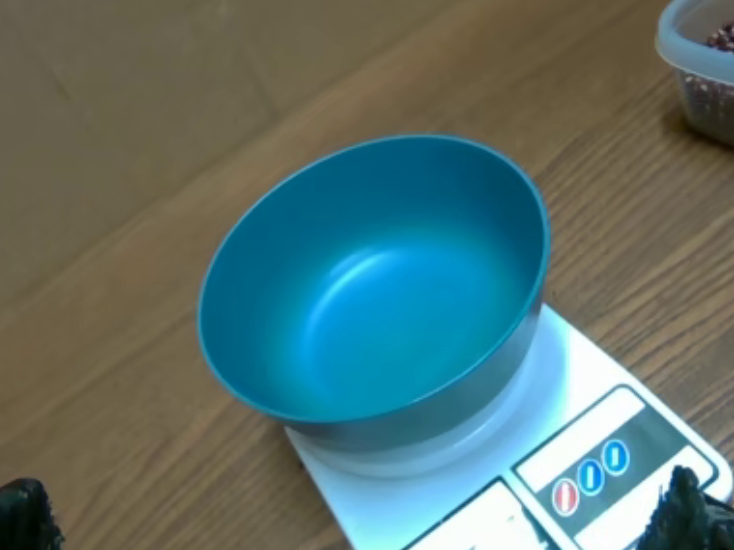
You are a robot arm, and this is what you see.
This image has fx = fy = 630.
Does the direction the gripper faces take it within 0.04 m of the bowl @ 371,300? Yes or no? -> No.
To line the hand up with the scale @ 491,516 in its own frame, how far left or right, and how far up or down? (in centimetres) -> Move 5.8 cm right and 13.9 cm down.
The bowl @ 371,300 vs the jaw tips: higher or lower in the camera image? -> The bowl @ 371,300 is higher in the camera image.
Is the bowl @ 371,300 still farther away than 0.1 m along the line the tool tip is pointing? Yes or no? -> Yes.
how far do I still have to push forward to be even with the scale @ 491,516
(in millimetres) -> Around 136 mm forward.
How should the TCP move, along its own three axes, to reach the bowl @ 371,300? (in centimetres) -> The gripper should go 0.5 cm right, 8.7 cm down and 24.8 cm forward.
